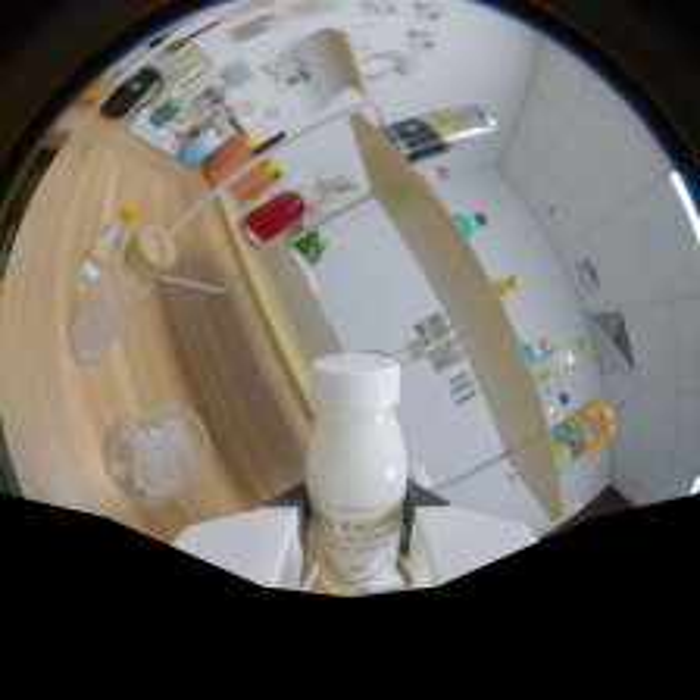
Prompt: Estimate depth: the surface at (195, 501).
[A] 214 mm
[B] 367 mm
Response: A

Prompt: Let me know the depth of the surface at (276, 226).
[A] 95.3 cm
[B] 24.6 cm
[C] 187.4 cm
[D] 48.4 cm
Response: B

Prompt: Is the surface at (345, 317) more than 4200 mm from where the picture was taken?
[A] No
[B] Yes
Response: A

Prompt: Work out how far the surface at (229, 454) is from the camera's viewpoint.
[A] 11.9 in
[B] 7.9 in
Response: A

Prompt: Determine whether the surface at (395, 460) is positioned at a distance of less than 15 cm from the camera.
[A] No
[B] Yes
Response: B

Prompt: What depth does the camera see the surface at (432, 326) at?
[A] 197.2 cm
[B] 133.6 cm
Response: A

